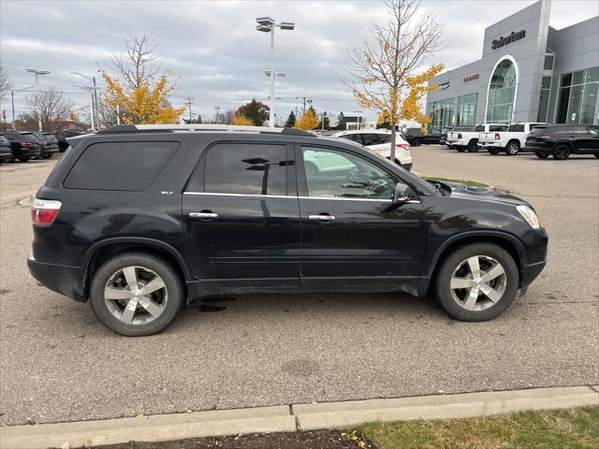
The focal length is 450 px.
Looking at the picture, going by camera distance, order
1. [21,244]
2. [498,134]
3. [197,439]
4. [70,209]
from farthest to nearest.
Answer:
[498,134] → [21,244] → [70,209] → [197,439]

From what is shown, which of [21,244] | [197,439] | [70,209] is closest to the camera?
[197,439]

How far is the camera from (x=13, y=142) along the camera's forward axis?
963 inches

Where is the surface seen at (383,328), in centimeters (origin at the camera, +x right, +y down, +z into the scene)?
(75, 94, 407)

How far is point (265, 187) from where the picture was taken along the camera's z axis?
389 cm

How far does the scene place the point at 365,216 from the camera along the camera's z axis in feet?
12.8

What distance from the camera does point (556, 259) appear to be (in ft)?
20.1

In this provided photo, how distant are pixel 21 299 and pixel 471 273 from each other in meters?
4.52

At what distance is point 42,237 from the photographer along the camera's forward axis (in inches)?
149

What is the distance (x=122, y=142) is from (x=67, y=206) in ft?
2.29

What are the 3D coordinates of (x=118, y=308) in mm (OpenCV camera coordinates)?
(-1562, 723, 3896)

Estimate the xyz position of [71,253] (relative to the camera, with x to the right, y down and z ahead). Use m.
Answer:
(-1.89, 0.24, 3.75)

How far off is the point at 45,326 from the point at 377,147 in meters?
11.6

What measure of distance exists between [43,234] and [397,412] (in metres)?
3.11

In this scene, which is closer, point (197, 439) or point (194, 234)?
point (197, 439)

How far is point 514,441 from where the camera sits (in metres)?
2.51

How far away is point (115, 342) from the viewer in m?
3.83

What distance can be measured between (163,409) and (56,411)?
0.68 metres

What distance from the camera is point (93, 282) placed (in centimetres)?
379

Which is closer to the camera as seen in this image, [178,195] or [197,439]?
[197,439]

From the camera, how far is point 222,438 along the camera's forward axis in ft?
8.45

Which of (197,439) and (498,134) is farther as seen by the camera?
(498,134)

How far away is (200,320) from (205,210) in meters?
1.14
